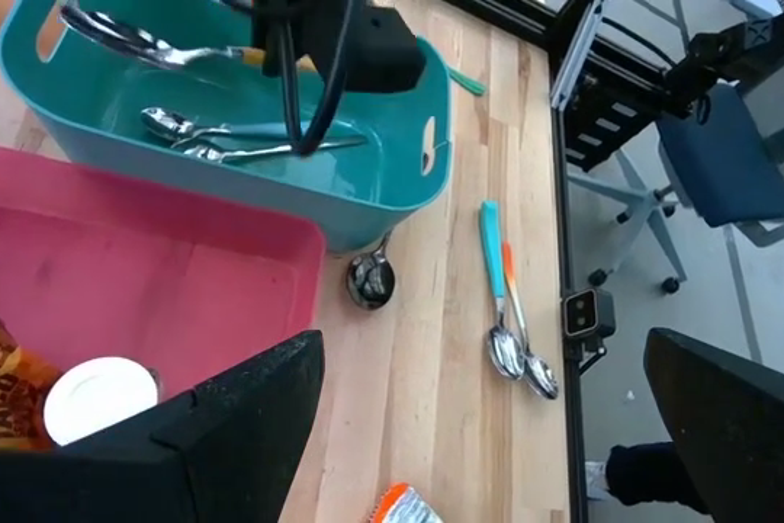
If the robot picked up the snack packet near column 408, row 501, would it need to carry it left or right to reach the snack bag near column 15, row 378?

left

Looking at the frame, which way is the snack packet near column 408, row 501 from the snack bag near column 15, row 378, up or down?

down

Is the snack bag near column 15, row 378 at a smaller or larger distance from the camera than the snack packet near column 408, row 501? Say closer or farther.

closer

